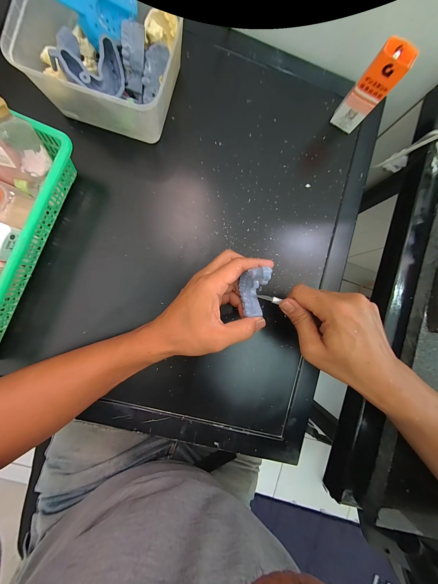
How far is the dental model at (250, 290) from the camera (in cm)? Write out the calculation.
Opposite edges: (258, 267), (247, 317)
Physical span ≈ 6.1 cm
Apparent span = √((258 − 247)² + (317 − 267)²) = 51 px
Focal length ≈ 210 px
Distance from the camera = focal length × physical span ÷ apparent span = 210 × 6.1 ÷ 51 = 25.1 cm
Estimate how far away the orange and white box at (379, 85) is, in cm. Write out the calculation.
Opposite edges: (408, 41), (342, 130)
Physical span ≈ 15.2 cm
Apparent span = √((408 − 342)² + (130 − 41)²) = 111 px
Distance from the camera = focal length × physical span ÷ apparent span = 210 × 15.2 ÷ 111 = 28.8 cm
